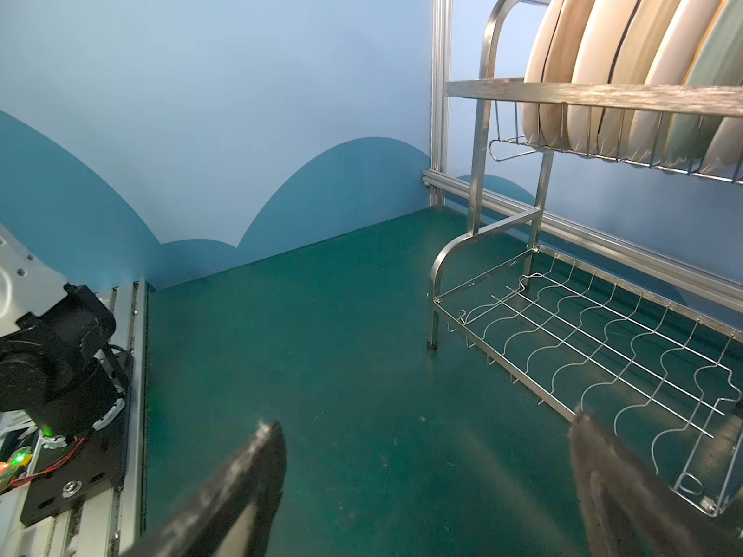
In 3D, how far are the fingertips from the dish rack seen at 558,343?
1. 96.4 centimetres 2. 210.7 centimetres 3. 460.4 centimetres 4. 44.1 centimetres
4. 44.1 centimetres
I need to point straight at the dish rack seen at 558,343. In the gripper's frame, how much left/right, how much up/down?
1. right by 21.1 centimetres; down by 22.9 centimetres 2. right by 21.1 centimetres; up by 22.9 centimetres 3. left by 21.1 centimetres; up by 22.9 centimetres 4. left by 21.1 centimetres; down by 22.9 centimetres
1. right by 21.1 centimetres; down by 22.9 centimetres
